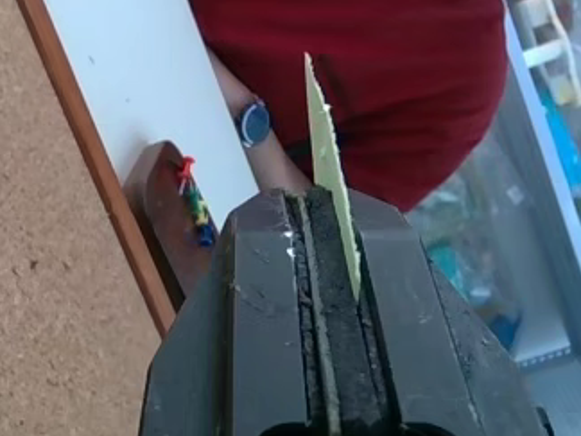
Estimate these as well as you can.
depth of pixel column 341, row 255 (millimetres) = 77
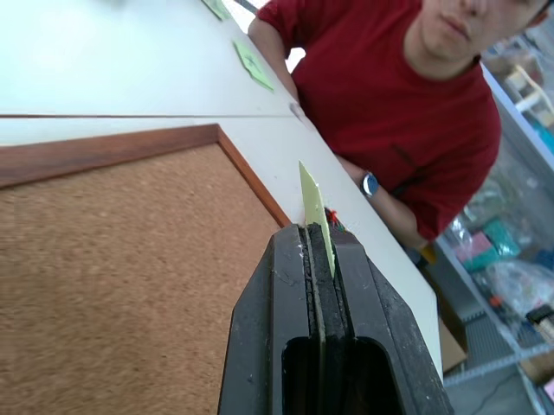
depth of pixel column 98, row 138 (millimetres) = 182
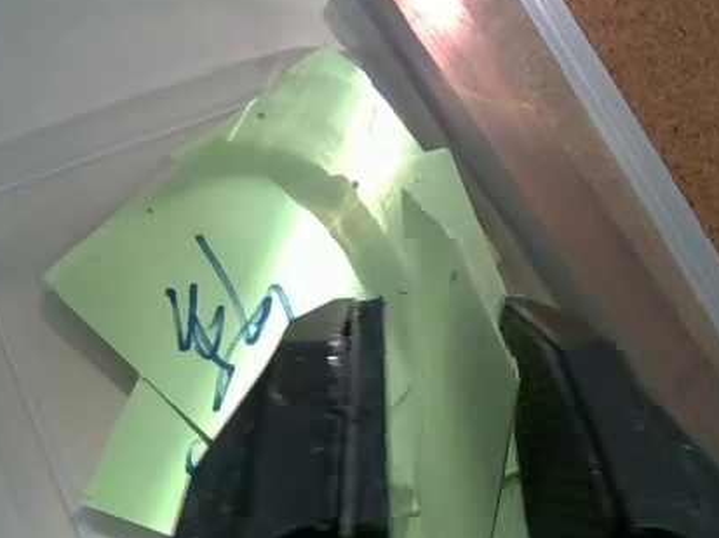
depth of pixel column 538, row 338 (millimetres) = 83
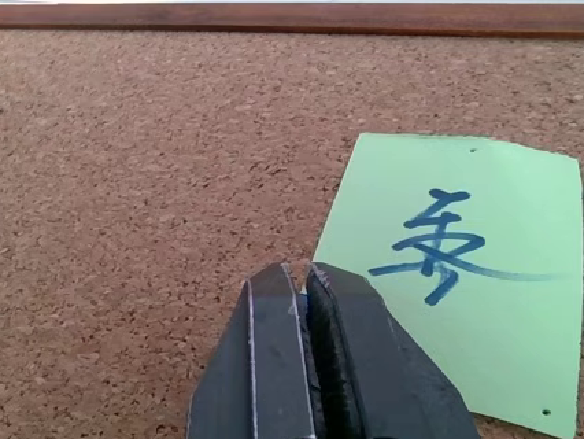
depth of pixel column 343, row 324 (millimetres) = 76
